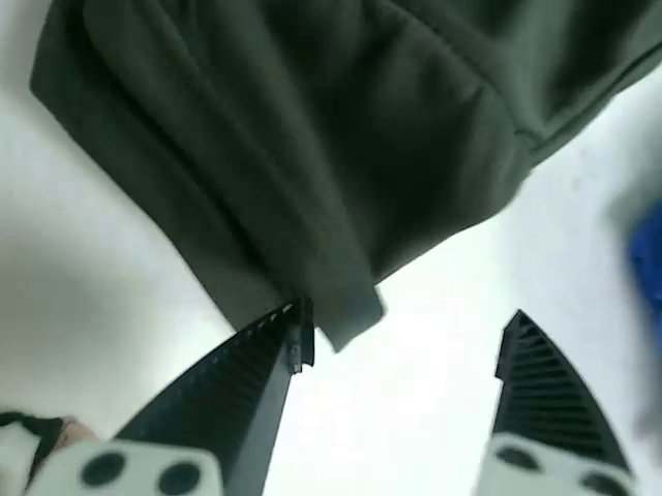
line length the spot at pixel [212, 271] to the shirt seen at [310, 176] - 4.2 centimeters
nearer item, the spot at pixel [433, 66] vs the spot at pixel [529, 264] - the spot at pixel [433, 66]
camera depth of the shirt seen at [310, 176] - 14.0 centimeters
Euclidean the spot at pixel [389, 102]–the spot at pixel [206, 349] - 9.8 centimeters
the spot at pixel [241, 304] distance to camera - 14.9 centimeters
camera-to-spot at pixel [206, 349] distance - 15.2 centimeters
